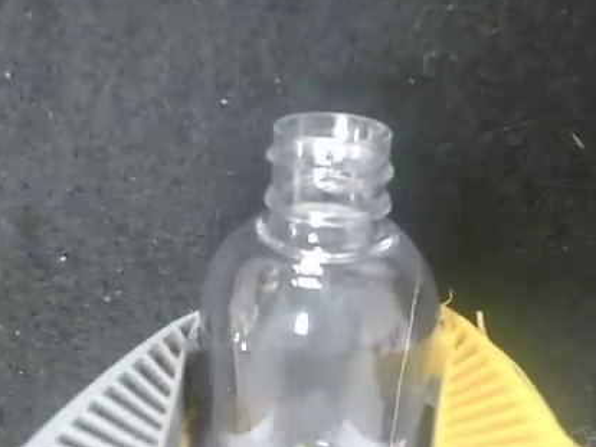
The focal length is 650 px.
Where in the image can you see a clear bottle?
(320, 377)

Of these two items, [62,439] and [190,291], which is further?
[190,291]

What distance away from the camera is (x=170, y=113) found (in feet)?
0.37

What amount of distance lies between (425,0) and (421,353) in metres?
0.06

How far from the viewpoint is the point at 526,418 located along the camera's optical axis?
0.10m

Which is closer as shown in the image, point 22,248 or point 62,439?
point 62,439

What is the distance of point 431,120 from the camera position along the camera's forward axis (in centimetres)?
11.2

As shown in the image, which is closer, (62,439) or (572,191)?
(62,439)

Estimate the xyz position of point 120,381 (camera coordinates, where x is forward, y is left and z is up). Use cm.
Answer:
(10.3, 2.8, -2.5)

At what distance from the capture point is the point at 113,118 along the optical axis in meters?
0.11

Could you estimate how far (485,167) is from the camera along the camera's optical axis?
116 mm

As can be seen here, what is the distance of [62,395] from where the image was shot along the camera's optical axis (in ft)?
0.45

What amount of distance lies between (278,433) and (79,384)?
5.0 cm

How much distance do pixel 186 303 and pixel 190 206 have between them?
0.02 m

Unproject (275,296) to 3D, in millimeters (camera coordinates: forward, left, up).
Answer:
(105, 4, -12)

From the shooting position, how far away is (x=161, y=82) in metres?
0.11

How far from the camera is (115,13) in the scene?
10.6 cm
